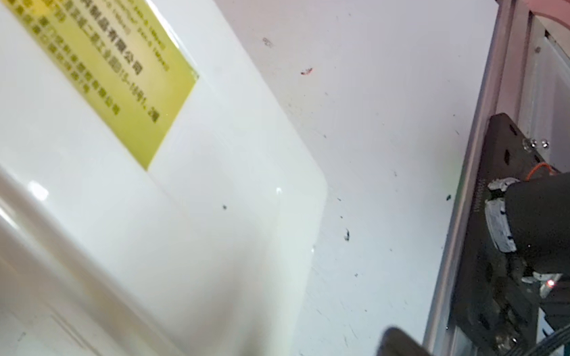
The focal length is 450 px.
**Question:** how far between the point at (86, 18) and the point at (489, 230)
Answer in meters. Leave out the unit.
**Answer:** 0.356

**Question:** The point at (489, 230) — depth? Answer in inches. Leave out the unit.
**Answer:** 15.5

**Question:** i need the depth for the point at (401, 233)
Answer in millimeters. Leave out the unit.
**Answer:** 343

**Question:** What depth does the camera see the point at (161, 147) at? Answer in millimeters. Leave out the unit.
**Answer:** 116

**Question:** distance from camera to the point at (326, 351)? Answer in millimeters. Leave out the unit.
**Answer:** 271

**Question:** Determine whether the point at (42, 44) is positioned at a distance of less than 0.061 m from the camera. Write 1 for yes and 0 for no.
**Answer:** 0

